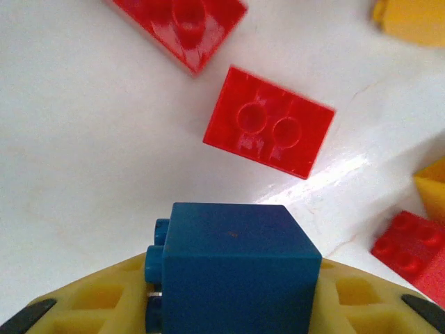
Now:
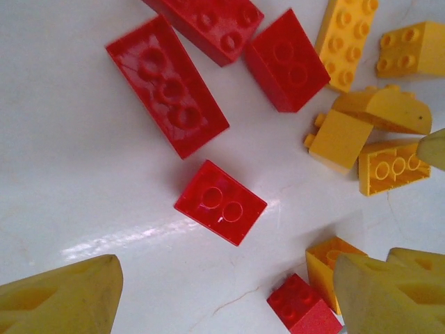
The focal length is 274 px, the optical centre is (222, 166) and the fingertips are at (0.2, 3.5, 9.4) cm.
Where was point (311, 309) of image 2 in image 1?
[441, 252]
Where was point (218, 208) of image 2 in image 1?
[265, 131]
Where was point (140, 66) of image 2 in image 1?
out of view
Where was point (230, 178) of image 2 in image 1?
[271, 84]
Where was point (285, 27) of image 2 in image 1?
out of view
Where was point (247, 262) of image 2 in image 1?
[330, 206]
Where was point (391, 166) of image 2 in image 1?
out of view
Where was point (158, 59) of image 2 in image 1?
out of view
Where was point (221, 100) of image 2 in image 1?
out of view
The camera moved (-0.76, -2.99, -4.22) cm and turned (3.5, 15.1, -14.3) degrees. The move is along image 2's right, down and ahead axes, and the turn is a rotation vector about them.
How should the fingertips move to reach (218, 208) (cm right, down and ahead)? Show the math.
Match in image 1: (265, 131)
Lens distortion: small
With the camera's turn undone = (265, 131) rotated by (-3.5, -15.1, 14.3) degrees = (198, 151)
Parallax in y = 151 - 208 = -57 px
Pixels from centre = 151 - 166 = -15 px
Depth = (focal length · move down - pixels from centre · move ahead) / parallax = (274 · (-2.99) - (-15) · (-4.22)) / (-57) = (-819.26 - 63.3) / (-57) = -882.56 / (-57) = 15.5 cm
Right of the camera = (x - centre x) · depth / focal length = (218 - 222) · 15.5 / 274 = -0.2 cm
Down from the camera = (y - centre y) · depth / focal length = (208 - 166) · 15.5 / 274 = 2.4 cm
Offset = (right, down, depth) - fingertips = (-0.2, 2.4, 15.5) - (0.2, 3.5, 9.4) = (-0.4, -1.1, 6.1) cm
Is that point where the fingertips would close? no
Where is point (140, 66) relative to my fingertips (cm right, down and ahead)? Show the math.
Match in image 1: out of view, so can't triangulate
Depth ≈ 12.8 cm
Right of the camera = (x - centre x) · depth / focal length = (140 - 222) · 12.8 / 274 = -3.8 cm
Down from the camera = (y - centre y) · depth / focal length = (66 - 166) · 12.8 / 274 = -4.7 cm
Offset = (right, down, depth) - fingertips = (-3.8, -4.7, 12.8) - (0.2, 3.5, 9.4) = (-4.0, -8.2, 3.4) cm
Is that point where the fingertips would close? no
